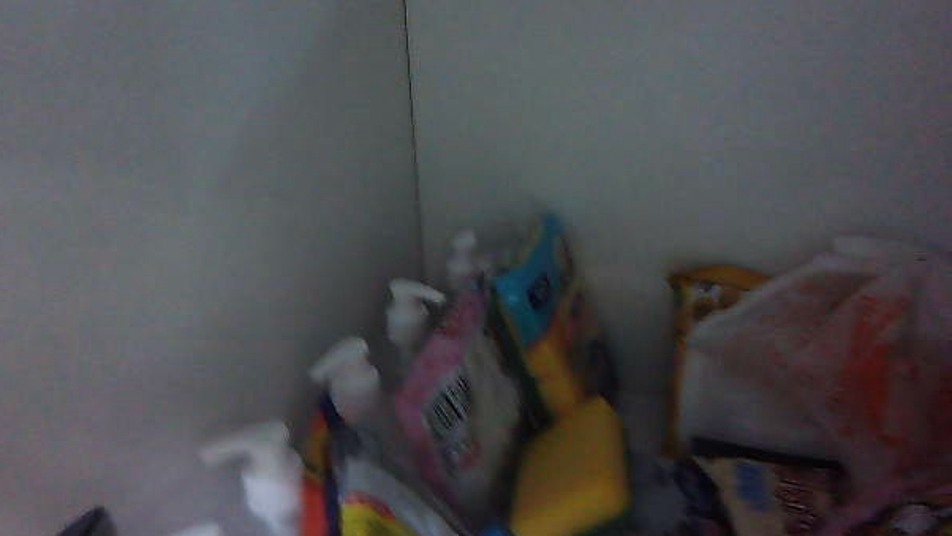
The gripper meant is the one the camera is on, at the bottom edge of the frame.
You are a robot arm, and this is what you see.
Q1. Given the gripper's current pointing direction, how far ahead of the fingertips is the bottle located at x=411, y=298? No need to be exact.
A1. about 34 centimeters

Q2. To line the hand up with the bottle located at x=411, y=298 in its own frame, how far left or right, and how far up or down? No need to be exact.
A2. 3 centimeters to the left, 20 centimeters down

